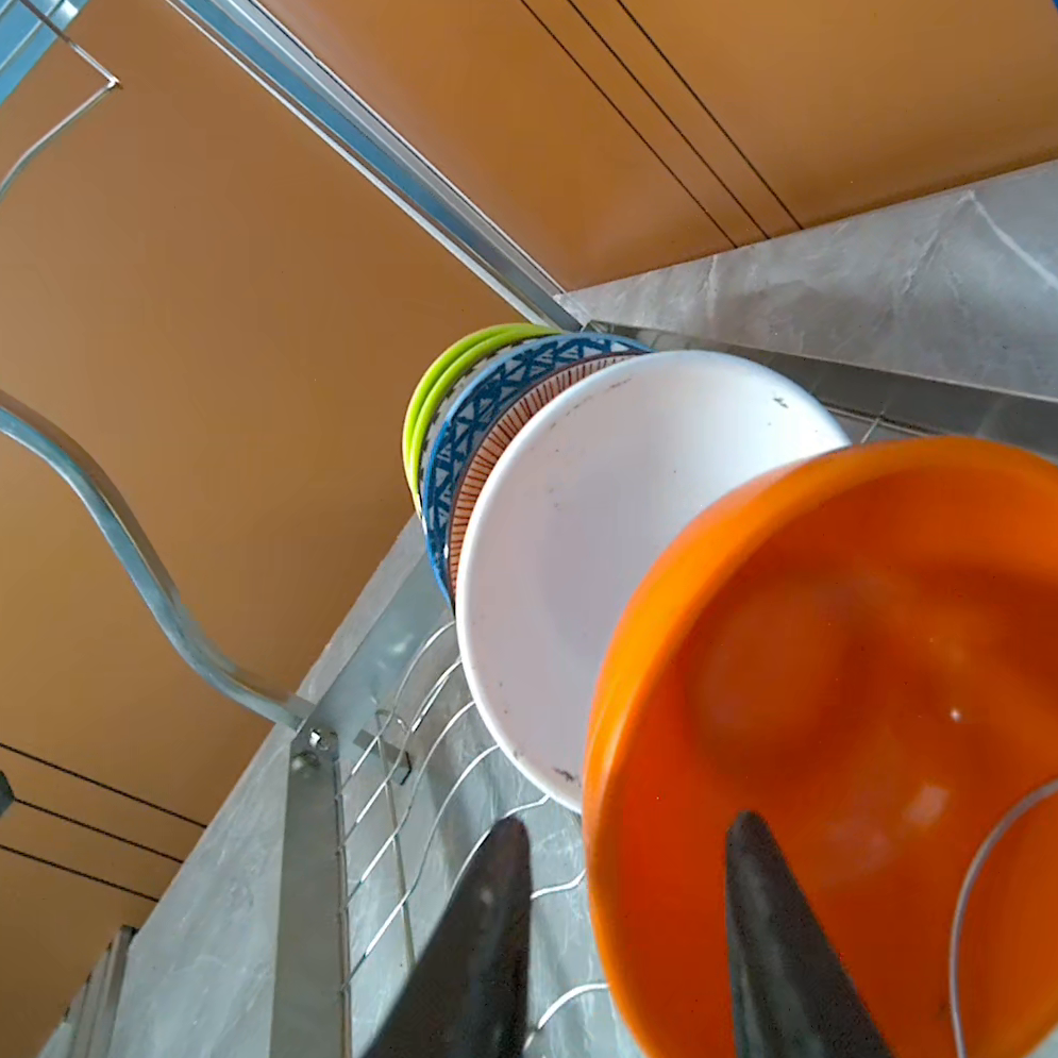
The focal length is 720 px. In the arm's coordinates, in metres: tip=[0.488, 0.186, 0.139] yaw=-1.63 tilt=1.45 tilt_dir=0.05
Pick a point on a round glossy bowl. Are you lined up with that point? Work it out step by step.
Round glossy bowl: at (878, 687)
Spot straight below the gripper: (936, 1031)
Error right in the image ~ 0.015 m (measured in the arm's xy plane; from this camera angle, the point appears left of the landing spot)
Error up in the image ~ 0.053 m
Image right, in the arm's axes = (cos(yaw), sin(yaw)) = (cos(-1.63), sin(-1.63)) = (-0.059, -0.998)
Image up, in the arm's axes = (-sin(yaw), cos(yaw)) = (0.998, -0.059)
Move = error right * image right + error up * image up = 0.015 * (-0.059, -0.998) + 0.053 * (0.998, -0.059) = (0.052, -0.018) m
New position = tip + move = (0.488, 0.186) + (0.052, -0.018) = (0.540, 0.168) m
Length of the move = sqrt(0.052**2 + (-0.018)**2) = 0.055 m
Lined up (within 0.02 m)? 0.055 >= 0.02, so no
